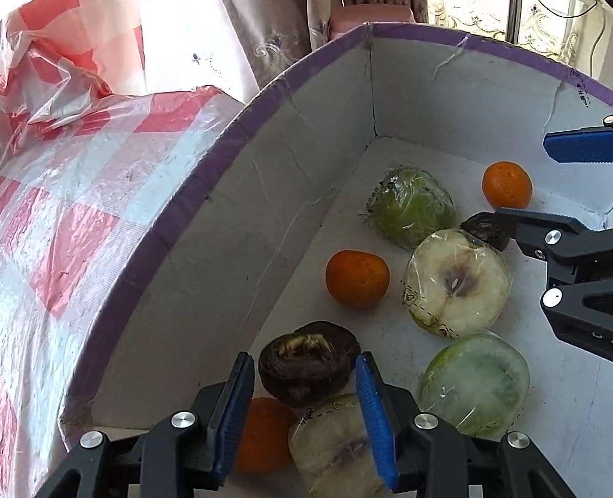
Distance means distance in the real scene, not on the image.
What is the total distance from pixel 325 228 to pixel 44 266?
7.55 inches

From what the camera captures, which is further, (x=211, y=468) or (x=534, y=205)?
(x=534, y=205)

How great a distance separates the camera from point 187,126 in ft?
0.497

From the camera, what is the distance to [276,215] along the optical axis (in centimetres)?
18.5

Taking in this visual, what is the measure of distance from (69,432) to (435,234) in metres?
0.204

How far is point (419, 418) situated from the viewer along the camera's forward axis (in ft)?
0.232

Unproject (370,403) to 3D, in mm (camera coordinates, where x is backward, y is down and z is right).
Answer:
(-88, 47, 20)

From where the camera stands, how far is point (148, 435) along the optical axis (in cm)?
6.2

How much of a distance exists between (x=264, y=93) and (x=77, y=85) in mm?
188

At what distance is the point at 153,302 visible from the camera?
11.5cm

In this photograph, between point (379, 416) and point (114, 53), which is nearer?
point (379, 416)

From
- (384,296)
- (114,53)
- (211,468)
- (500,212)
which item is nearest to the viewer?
(211,468)

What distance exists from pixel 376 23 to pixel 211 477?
0.868 ft

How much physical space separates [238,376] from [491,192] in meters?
0.210

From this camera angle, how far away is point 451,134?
0.239m

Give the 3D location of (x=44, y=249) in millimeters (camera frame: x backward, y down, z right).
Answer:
(-135, -5, -152)

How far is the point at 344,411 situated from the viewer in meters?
0.133

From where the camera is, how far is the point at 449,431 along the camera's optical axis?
65mm

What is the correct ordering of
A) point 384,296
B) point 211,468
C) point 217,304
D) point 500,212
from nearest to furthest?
1. point 211,468
2. point 500,212
3. point 217,304
4. point 384,296

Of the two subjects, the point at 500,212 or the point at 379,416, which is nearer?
the point at 379,416

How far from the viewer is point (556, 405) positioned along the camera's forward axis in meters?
0.132

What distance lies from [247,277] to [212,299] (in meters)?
0.029

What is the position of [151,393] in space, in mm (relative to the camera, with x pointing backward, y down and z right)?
(-120, 64, -71)
